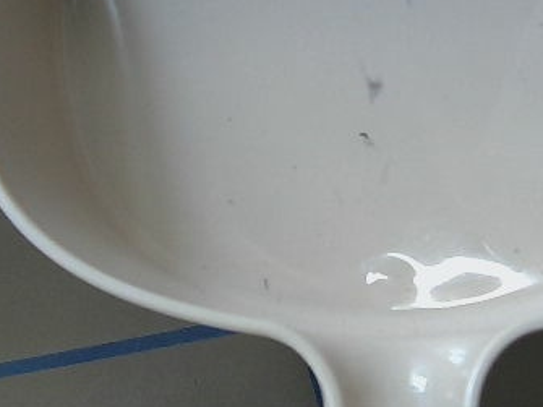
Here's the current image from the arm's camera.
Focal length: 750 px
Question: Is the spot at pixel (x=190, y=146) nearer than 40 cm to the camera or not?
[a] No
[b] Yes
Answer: b

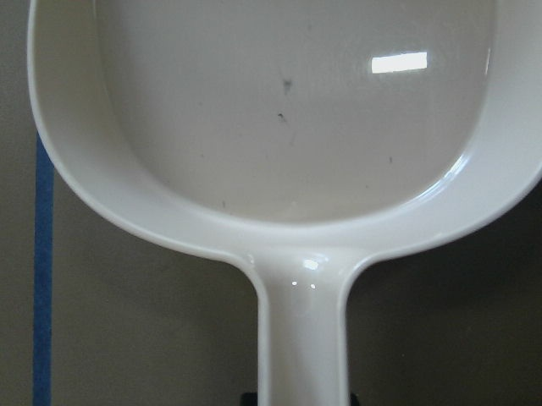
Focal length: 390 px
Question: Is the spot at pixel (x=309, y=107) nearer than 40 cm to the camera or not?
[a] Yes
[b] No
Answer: a

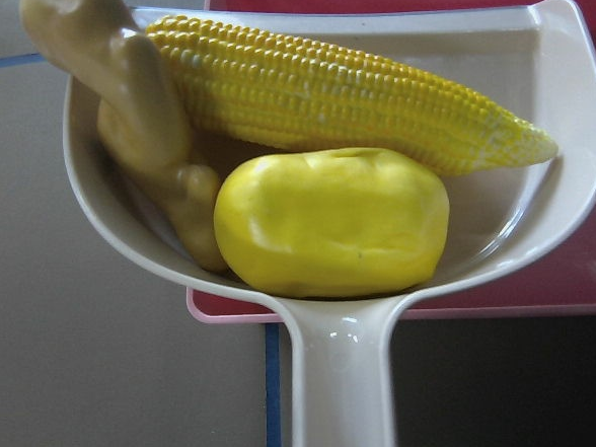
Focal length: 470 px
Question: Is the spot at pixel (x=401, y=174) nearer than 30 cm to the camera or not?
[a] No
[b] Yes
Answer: b

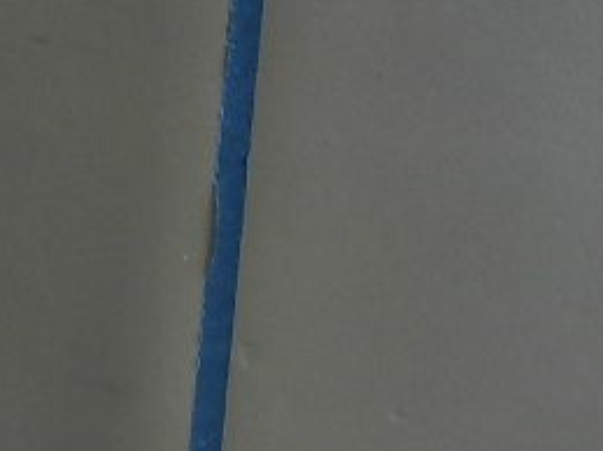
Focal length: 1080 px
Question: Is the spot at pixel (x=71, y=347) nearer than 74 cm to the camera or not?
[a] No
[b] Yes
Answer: b

